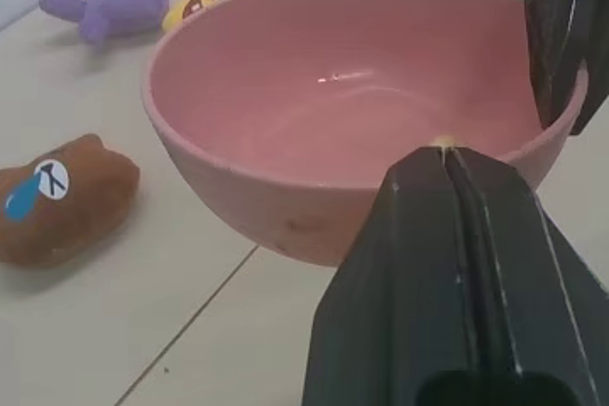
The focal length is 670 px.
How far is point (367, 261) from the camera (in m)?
0.070
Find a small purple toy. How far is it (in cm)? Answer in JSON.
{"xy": [126, 4], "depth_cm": 56.4}
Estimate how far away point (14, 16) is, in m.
0.648
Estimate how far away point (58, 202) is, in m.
0.387
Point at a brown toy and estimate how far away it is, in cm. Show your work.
Pixel: (51, 207)
Edge pixels: (41, 157), (79, 250)
Apparent size = √((79 − 41)² + (250 − 157)²) = 100 px
Actual size ≈ 6.2 cm
Depth = focal length × actual size ÷ apparent size = 670 × 6.2 ÷ 100 = 41.5 cm
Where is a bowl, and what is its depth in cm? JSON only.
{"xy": [295, 88], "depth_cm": 22.5}
